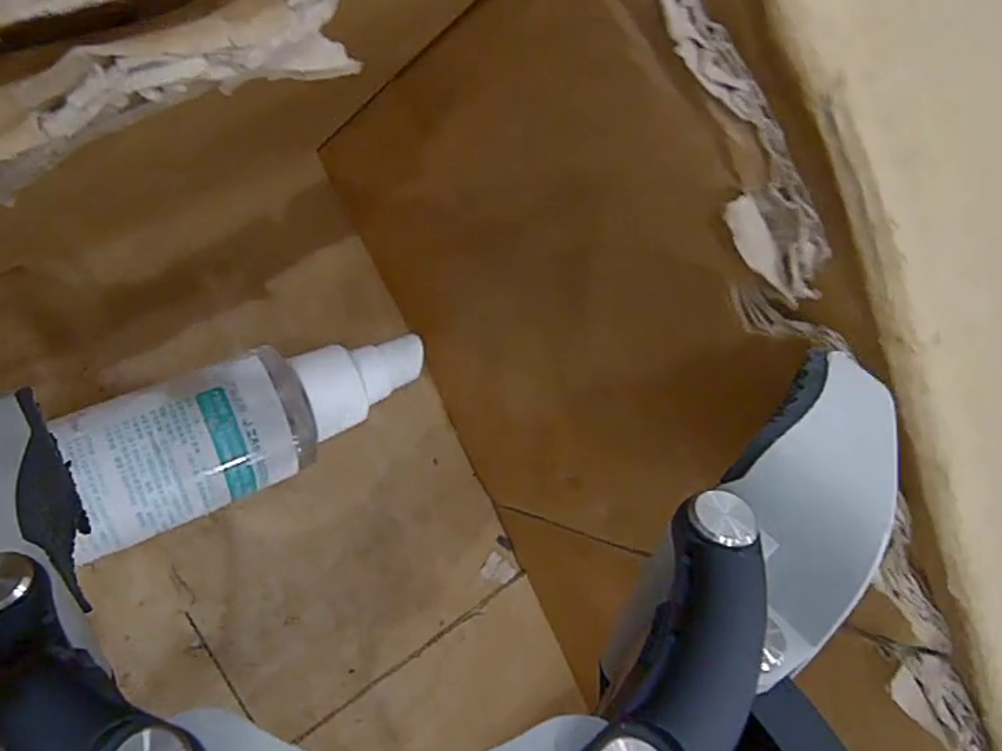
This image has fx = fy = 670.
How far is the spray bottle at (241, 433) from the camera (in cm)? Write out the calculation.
Physical size ~ 3.6 cm
Opposite edges: (215, 365), (262, 487)
Apparent size = sqrt((262 - 215)**2 + (487 - 365)**2) = 131 px
Distance from the camera = focal length * physical size / apparent size = 670 * 3.6 / 131 = 18.4 cm
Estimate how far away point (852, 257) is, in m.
0.100
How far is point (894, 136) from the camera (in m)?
0.102
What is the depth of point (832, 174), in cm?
9.7
